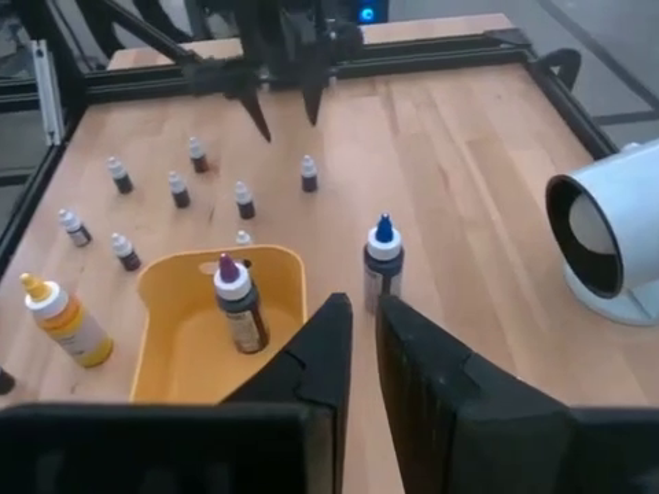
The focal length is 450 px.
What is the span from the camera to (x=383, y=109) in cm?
66.5

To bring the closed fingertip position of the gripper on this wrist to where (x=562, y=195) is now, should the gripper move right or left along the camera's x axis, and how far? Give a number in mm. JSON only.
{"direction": "right", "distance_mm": 193}

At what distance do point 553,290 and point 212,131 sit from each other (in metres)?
0.49

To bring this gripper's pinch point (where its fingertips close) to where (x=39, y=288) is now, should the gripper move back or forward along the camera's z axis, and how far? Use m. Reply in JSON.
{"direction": "forward", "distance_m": 0.231}

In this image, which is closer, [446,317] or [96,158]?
[446,317]

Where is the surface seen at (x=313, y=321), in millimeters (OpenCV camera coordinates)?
(-3, 15, 88)

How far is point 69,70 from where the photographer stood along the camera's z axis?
68.5cm

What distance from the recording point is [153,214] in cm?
54.2

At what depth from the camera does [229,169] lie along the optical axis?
59.1 cm

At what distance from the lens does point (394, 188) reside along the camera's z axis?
0.55 m

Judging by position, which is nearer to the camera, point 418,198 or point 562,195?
point 562,195

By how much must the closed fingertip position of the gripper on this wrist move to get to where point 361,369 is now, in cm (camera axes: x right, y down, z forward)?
(2.0, 9.1, 28.8)

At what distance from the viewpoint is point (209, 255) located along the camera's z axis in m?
0.39

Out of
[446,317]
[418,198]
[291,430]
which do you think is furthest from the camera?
[418,198]

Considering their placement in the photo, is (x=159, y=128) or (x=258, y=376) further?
(x=159, y=128)

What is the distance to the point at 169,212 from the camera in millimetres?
542

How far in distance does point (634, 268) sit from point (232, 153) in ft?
1.58

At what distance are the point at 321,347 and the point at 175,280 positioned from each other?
35.0 centimetres

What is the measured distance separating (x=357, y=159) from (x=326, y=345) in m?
0.53

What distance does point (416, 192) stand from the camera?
21.40 inches

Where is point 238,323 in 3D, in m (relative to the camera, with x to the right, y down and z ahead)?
(-0.076, 0.063, 0.371)

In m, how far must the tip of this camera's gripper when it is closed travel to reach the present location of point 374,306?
0.32

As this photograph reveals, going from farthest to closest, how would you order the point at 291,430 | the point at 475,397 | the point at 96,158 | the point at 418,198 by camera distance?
the point at 96,158
the point at 418,198
the point at 475,397
the point at 291,430

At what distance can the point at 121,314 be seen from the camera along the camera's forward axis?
1.468 ft

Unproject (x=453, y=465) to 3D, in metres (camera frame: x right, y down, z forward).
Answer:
(0.017, 0.031, 0.063)

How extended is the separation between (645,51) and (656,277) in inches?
112.15
